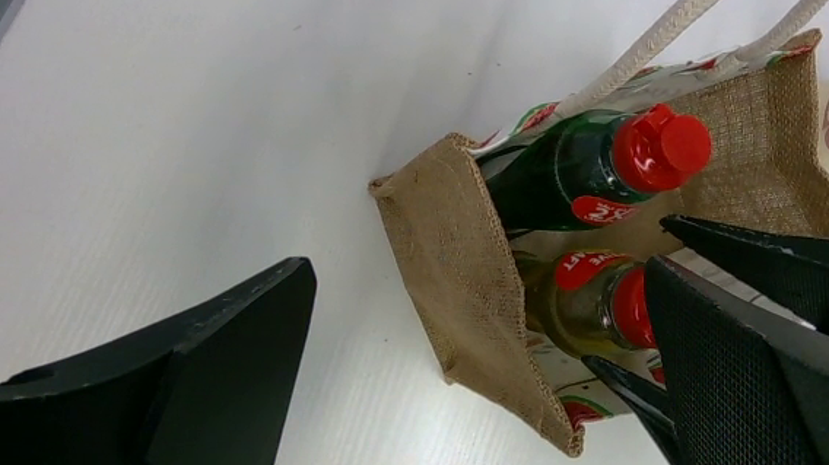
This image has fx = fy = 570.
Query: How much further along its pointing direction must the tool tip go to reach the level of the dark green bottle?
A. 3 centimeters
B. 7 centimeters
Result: B.
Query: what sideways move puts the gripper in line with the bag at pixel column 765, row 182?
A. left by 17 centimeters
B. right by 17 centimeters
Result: B.
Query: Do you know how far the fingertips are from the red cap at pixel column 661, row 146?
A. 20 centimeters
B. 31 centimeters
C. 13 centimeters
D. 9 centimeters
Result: D.
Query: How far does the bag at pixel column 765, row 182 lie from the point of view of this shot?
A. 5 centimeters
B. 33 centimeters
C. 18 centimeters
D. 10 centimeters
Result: B.
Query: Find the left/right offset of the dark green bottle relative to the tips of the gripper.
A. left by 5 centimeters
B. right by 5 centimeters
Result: B.
